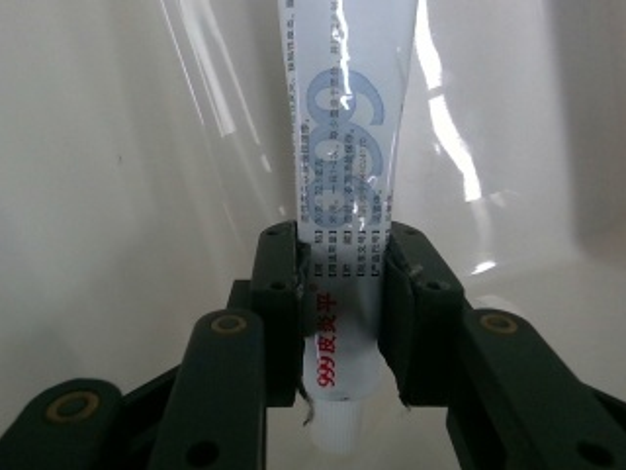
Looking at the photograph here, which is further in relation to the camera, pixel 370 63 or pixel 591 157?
pixel 591 157

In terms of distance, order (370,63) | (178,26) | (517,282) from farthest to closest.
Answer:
(517,282) > (178,26) > (370,63)

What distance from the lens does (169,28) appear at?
15.3 centimetres

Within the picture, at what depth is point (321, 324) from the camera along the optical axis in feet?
0.311

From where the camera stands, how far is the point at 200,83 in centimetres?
15.8

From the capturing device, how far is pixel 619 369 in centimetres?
18.4

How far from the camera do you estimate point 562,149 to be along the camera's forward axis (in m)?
0.160

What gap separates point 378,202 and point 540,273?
0.394 feet

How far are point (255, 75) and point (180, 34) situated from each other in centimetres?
3.0

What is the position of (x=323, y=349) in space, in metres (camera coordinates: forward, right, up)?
(0.097, 0.002, -0.026)

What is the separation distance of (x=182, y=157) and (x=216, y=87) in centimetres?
3.0

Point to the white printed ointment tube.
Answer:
[341, 167]

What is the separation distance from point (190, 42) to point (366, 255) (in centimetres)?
11.3

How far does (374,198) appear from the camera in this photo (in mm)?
86

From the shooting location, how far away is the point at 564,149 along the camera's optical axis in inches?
6.28

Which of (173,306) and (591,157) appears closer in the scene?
(591,157)

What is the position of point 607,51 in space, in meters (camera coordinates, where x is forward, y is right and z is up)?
(0.150, 0.103, 0.064)

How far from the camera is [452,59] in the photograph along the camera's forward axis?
0.502ft
